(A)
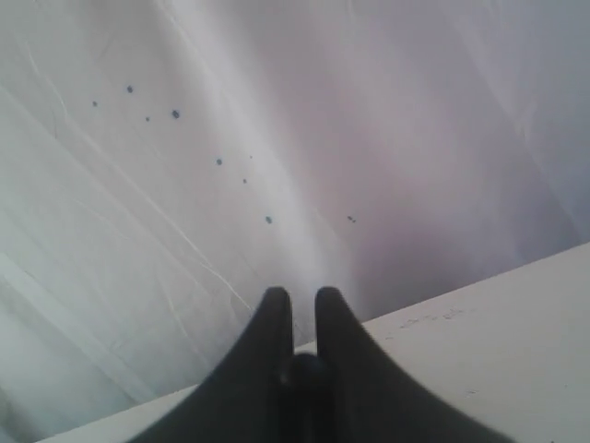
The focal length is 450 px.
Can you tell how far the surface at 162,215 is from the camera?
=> 67.9 centimetres
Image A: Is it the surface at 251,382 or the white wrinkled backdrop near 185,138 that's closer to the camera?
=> the surface at 251,382
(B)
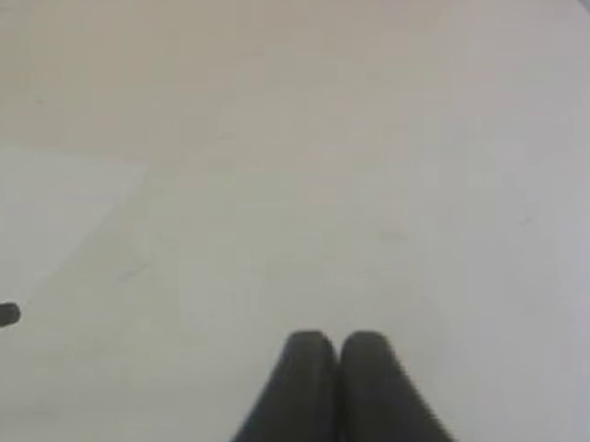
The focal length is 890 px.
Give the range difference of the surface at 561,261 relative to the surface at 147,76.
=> -17.4 centimetres
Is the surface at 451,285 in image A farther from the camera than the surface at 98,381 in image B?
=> yes
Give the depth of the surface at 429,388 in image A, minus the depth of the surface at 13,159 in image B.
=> -8.7 centimetres
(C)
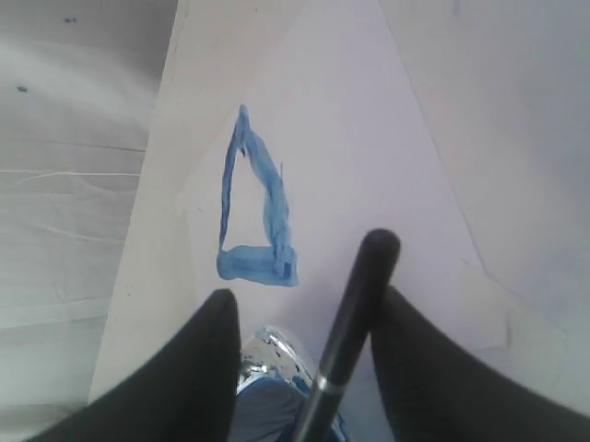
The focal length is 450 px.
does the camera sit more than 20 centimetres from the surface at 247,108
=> yes
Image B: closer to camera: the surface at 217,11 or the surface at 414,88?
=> the surface at 414,88
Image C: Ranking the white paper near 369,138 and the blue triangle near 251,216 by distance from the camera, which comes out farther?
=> the blue triangle
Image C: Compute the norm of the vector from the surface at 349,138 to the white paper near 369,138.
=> 1.6 centimetres
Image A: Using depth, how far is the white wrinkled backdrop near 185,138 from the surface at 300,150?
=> 15.7 centimetres
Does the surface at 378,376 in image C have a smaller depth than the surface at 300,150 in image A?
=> yes
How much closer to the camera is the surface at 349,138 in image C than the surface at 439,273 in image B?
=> 16.6 centimetres
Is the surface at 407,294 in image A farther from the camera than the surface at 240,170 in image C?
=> yes
